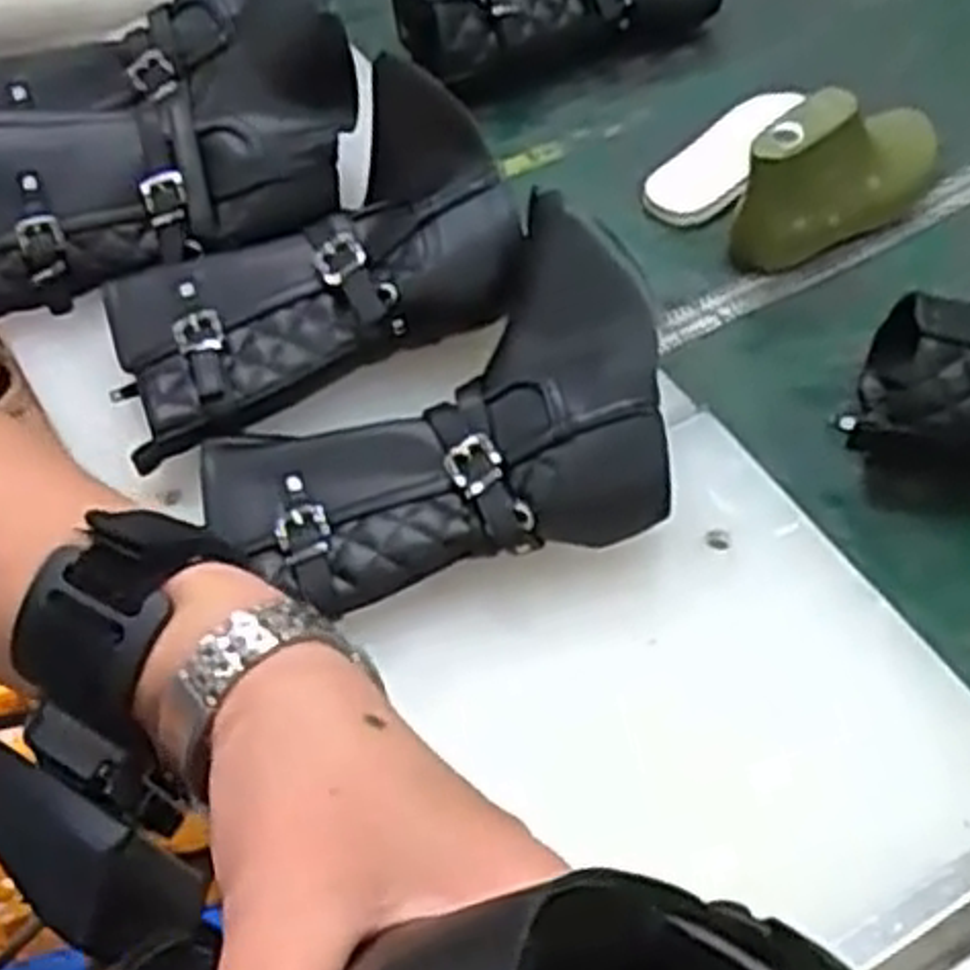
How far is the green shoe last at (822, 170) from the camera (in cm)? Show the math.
Endpoints: (729, 236), (938, 140)
Actual span ≈ 11.6 cm
Span in pixels = √((938 - 729)² + (236 - 140)²) = 230 px
Focal length ≈ 1280 px
Distance = focal length · actual span / span in pixels = 1280 · 11.6 / 230 = 64.6 cm
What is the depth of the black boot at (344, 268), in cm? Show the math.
Endpoints: (109, 332), (496, 162)
Actual span ≈ 18.1 cm
Span in pixels = √((496 - 109)² + (332 - 162)²) = 423 px
Distance = focal length · actual span / span in pixels = 1280 · 18.1 / 423 = 54.8 cm
